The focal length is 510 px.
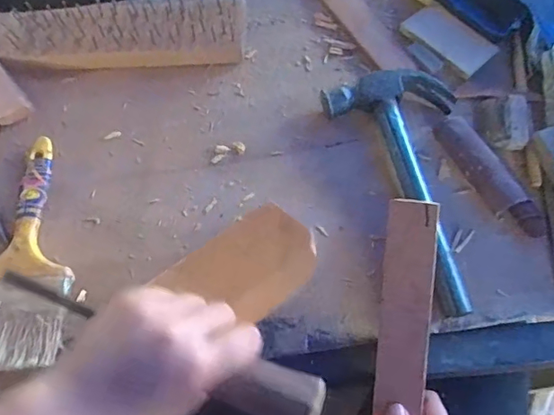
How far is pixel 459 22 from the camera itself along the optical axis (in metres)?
0.534

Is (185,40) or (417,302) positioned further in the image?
(185,40)

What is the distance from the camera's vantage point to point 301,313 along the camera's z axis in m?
0.435

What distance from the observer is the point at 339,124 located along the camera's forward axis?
504 mm

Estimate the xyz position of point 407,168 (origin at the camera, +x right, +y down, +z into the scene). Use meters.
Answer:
(0.117, -0.035, 0.458)

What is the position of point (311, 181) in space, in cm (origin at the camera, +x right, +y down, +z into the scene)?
(3.2, -2.4, 48.4)

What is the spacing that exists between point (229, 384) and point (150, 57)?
0.360m

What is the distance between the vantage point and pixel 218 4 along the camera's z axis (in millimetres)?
533

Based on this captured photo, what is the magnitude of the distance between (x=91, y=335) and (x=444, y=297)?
0.270 metres

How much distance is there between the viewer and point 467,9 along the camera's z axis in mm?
538

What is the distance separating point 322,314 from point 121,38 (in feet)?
1.144

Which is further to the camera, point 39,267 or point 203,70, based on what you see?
point 203,70

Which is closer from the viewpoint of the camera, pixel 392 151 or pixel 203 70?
pixel 392 151

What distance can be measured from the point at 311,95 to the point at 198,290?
0.790ft

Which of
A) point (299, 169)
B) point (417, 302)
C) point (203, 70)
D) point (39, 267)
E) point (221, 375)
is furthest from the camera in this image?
point (203, 70)

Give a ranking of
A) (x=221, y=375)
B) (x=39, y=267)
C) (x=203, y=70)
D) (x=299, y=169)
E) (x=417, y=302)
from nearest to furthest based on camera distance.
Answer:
(x=221, y=375), (x=417, y=302), (x=39, y=267), (x=299, y=169), (x=203, y=70)

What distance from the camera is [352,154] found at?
49.1 cm

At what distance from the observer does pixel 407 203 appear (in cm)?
38.9

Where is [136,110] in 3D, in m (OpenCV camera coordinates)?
(-0.145, -0.100, 0.525)

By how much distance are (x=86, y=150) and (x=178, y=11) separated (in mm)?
174

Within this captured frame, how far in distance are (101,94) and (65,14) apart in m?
0.097

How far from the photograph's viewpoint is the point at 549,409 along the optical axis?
38.36 inches

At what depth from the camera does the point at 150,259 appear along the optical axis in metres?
0.459
